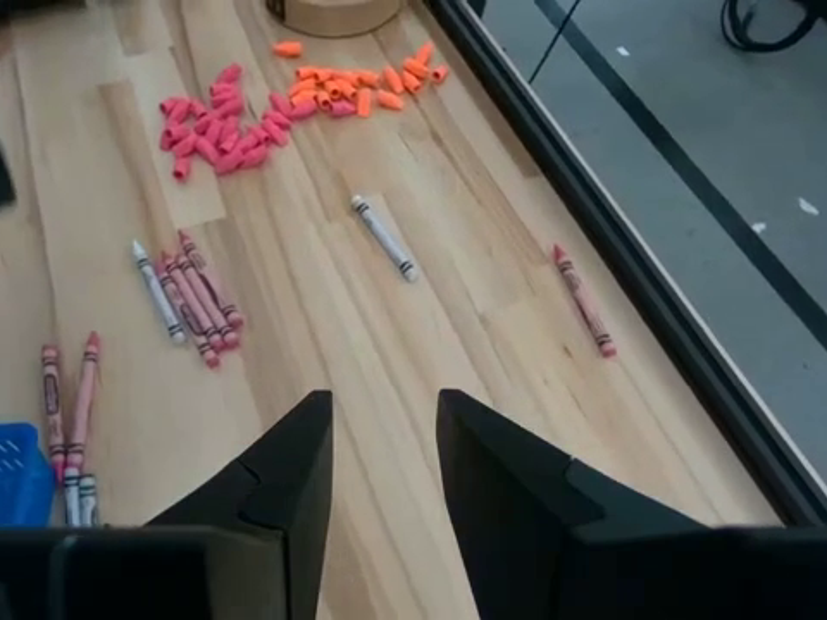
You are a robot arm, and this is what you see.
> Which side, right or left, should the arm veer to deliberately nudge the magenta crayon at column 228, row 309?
Left.
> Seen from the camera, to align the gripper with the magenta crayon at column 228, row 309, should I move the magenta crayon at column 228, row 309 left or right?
Right.
